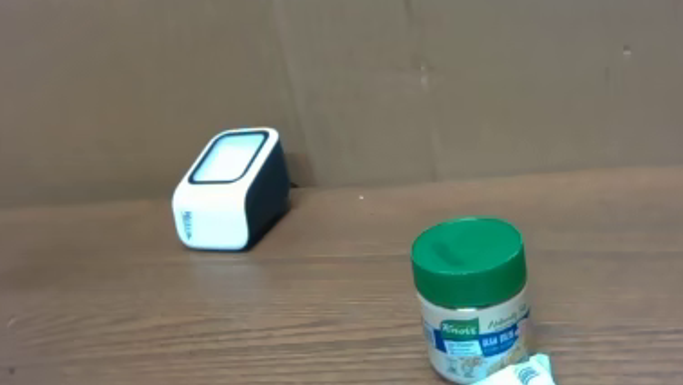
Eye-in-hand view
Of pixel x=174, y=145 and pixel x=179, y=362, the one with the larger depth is pixel x=174, y=145.
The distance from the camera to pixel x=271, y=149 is 60.2 centimeters.
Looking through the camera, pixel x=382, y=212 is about 59.4 centimeters away.
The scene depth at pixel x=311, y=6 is 60.9 centimeters.
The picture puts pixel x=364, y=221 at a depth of 58.6 centimeters.
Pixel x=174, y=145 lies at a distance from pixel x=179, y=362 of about 38.5 centimeters.
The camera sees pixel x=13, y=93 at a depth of 82.7 centimeters.
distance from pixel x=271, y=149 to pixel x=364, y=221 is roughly 11.9 centimeters
